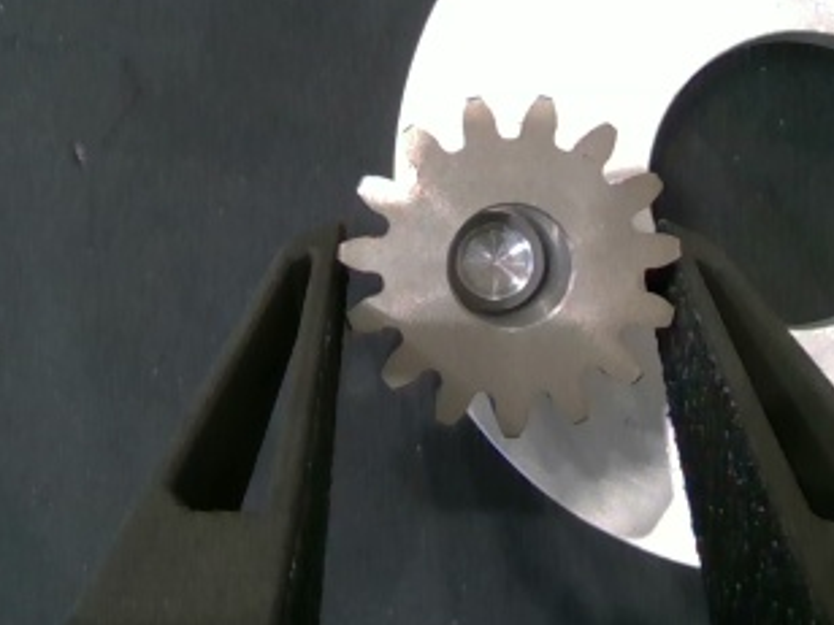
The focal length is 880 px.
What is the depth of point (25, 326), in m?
0.164
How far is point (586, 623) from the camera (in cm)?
16.4
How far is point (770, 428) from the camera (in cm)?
9.3
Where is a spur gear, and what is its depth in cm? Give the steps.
Location: (510, 261)
Edges: (477, 100), (538, 397)
Apparent size = √((538 - 477)² + (397 - 100)²) = 303 px
Physical size ≈ 3.9 cm
Depth = focal length · physical size / apparent size = 880 · 3.9 / 303 = 11.3 cm
